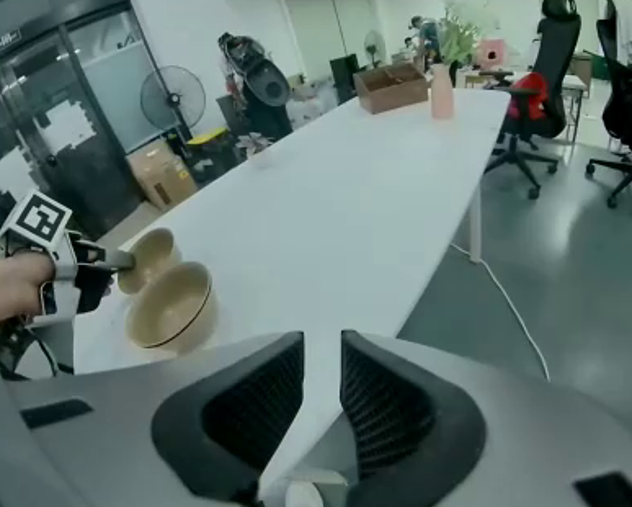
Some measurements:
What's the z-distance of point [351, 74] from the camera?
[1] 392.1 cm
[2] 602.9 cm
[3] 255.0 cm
1
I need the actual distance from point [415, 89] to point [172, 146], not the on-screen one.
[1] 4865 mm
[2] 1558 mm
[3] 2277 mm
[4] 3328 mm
4
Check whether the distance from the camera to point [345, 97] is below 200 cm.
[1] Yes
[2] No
2
